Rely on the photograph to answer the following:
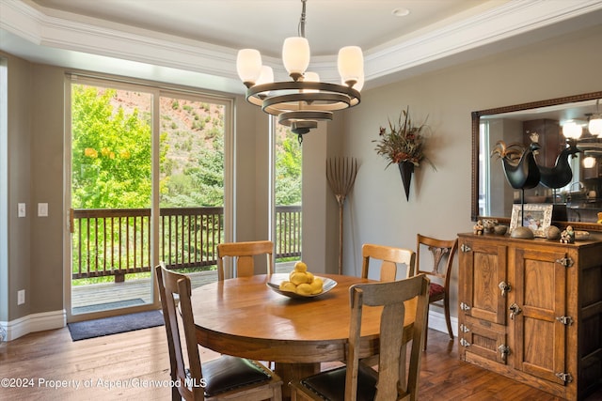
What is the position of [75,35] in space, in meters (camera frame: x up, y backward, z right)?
(1.37, -3.37, -1.86)

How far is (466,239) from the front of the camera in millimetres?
3199

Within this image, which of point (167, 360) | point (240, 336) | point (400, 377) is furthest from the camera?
point (167, 360)

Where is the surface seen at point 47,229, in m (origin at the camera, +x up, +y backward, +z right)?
(-0.27, -3.84, -2.39)

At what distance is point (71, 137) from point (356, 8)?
2.96 meters

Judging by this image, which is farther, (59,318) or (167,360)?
(59,318)

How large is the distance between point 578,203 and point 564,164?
297 millimetres

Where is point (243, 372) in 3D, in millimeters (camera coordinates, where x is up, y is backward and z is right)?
(-816, -1933, -274)

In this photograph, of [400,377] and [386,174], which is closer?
[400,377]

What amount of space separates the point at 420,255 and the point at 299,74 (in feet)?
8.44

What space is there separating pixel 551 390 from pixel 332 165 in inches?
122

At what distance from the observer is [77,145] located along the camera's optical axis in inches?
160

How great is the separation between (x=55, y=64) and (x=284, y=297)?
3.21 meters

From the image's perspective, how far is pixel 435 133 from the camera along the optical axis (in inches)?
155

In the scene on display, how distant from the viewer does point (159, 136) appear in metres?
4.44

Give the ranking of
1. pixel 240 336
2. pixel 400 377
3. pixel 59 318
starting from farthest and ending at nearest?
pixel 59 318 > pixel 400 377 > pixel 240 336

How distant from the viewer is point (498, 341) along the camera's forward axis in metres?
2.96

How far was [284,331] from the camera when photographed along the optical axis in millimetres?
1722

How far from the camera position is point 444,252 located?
3773 millimetres

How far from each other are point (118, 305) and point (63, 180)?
1402mm

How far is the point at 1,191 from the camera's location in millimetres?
3564

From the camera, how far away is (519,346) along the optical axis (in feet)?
9.28
